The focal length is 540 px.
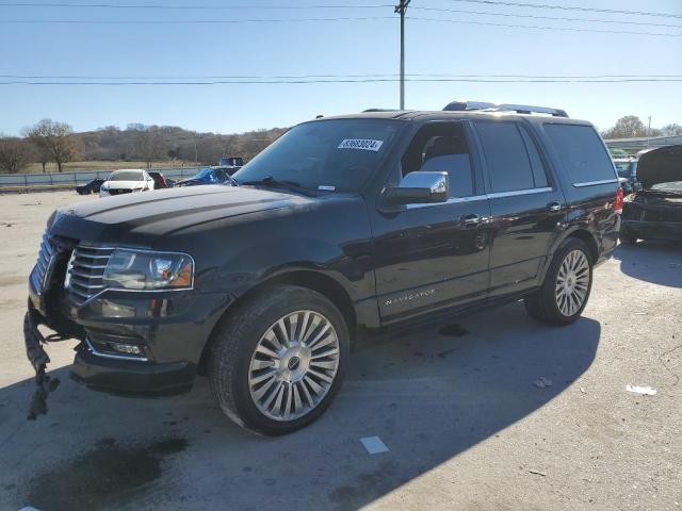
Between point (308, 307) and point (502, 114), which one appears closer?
point (308, 307)

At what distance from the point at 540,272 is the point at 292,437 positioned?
287 cm

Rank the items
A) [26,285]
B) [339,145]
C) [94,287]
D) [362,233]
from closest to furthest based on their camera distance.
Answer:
[94,287]
[362,233]
[339,145]
[26,285]

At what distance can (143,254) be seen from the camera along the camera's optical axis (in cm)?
278

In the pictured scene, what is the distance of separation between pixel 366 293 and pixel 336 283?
0.24m

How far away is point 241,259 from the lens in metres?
2.94

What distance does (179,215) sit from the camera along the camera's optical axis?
308 cm

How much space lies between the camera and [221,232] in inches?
115

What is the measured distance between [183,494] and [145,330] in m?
0.84

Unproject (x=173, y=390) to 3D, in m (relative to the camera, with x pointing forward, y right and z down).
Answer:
(2.85, -0.88, 0.71)

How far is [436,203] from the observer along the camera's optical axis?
153 inches

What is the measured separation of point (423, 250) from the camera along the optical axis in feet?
12.5

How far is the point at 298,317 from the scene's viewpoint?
323 cm

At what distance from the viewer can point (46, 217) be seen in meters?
16.4

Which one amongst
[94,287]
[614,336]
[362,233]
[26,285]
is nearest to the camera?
[94,287]

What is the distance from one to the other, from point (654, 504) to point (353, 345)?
1886mm

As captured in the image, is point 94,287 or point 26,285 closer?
point 94,287

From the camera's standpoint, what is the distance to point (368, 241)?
3.47m

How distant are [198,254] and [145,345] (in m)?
0.53

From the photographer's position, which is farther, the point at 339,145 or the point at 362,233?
the point at 339,145

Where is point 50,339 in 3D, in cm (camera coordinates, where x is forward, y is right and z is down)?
(334, -179, 51)

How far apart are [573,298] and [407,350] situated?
1.91 m

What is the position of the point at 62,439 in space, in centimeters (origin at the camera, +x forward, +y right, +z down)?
(322, -165, 109)
